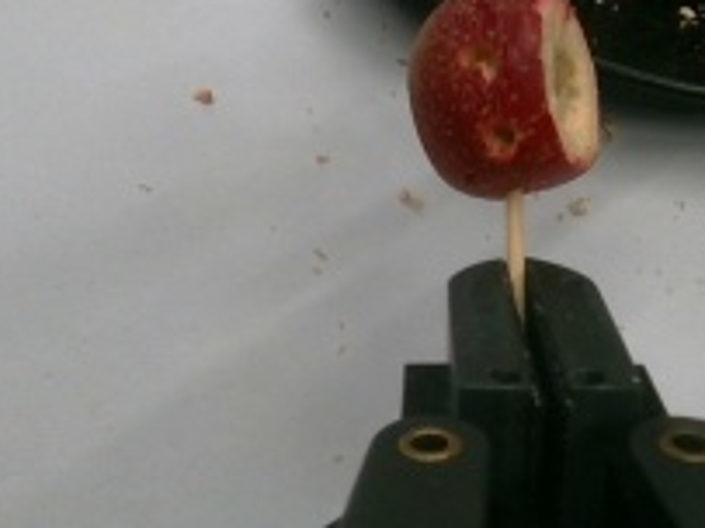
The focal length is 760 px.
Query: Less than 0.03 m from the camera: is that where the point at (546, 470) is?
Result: no
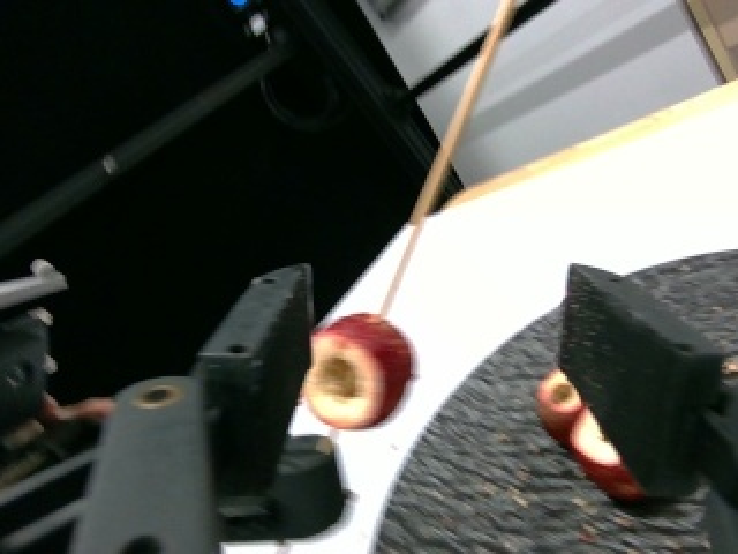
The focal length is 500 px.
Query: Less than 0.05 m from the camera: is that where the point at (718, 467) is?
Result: no
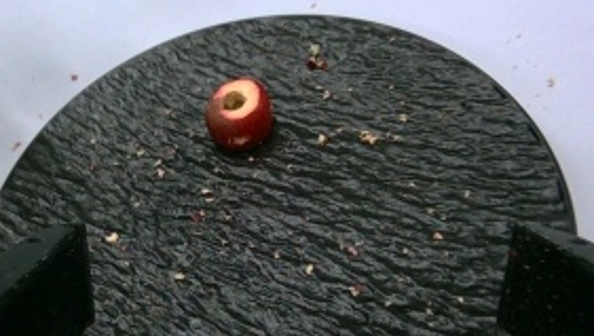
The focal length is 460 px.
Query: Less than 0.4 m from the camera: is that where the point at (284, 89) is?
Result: yes
